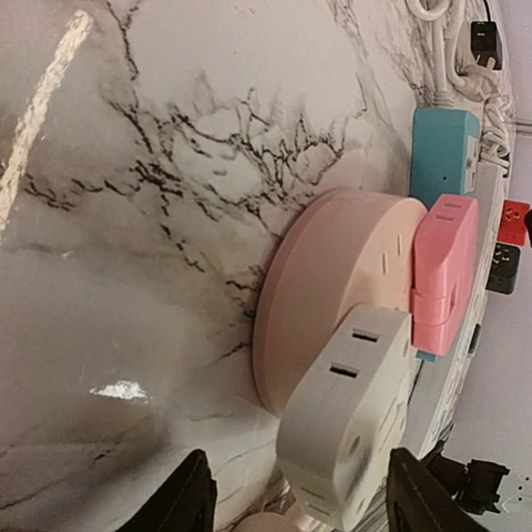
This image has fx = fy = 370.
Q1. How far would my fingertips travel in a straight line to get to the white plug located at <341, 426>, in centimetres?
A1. I estimate 2.7 centimetres.

